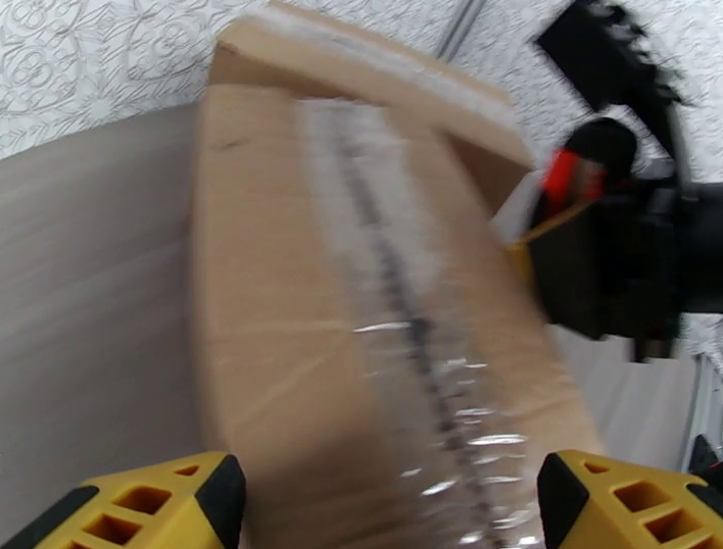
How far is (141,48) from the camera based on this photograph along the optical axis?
0.360m

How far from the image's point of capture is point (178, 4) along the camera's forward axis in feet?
1.146

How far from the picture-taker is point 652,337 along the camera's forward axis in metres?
0.137

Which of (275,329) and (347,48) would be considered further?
(347,48)

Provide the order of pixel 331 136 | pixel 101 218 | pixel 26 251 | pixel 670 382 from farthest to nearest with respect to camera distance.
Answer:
pixel 670 382
pixel 101 218
pixel 26 251
pixel 331 136

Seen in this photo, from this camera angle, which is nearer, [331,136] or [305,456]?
[305,456]

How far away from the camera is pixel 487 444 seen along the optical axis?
12.7 centimetres

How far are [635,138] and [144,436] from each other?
12.25 inches

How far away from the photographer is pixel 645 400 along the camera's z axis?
0.417m

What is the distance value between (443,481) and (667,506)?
0.233ft

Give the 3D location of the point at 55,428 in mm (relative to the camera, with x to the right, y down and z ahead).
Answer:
(-196, 96, 201)

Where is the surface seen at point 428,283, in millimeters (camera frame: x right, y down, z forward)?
(25, 3, 163)

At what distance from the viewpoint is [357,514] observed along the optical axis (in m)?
0.101

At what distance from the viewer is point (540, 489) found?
0.091m

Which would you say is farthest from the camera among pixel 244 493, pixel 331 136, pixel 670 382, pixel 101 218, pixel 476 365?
pixel 670 382

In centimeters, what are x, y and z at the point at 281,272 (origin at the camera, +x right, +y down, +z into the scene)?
(-2.6, -0.1, 14.2)

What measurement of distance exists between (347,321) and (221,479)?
7.0 centimetres

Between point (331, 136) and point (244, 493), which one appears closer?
point (244, 493)

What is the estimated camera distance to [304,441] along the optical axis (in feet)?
0.361

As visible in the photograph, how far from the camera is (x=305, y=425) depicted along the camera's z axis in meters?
0.113

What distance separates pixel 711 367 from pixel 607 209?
0.658 meters

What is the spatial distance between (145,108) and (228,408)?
448 millimetres

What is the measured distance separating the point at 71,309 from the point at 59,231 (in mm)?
79
